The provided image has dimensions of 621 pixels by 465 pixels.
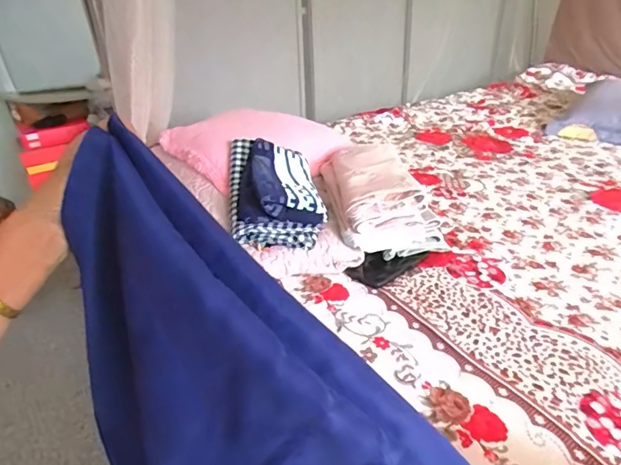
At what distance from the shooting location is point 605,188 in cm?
99.9

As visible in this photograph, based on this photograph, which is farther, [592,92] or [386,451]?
[592,92]

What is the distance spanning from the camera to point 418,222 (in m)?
0.747

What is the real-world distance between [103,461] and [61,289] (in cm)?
71.1

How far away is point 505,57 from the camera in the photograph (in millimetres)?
1990

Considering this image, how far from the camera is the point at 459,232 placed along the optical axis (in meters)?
0.857

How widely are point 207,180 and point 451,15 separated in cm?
138.6

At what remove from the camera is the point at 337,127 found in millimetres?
1423

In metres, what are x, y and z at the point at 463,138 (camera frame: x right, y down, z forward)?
(0.483, -0.299, 1.330)

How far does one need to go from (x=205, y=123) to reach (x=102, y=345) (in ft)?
2.195

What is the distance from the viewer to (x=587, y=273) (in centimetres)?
73.5

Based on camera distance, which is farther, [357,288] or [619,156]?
[619,156]

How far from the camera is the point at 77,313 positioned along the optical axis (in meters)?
1.406

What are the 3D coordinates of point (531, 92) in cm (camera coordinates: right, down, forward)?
(87.9, -55.8, 167.5)

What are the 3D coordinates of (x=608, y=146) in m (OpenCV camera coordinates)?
(0.879, -0.253, 1.240)

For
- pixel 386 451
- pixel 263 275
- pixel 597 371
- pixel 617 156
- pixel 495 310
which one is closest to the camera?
pixel 386 451

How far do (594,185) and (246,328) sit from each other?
104.4cm

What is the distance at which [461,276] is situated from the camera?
728 mm

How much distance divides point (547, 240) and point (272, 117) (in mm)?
659

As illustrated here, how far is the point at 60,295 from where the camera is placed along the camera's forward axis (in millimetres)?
1449

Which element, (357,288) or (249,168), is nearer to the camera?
(357,288)

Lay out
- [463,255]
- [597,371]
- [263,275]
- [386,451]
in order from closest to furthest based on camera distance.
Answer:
1. [386,451]
2. [263,275]
3. [597,371]
4. [463,255]

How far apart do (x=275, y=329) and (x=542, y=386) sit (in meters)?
0.413
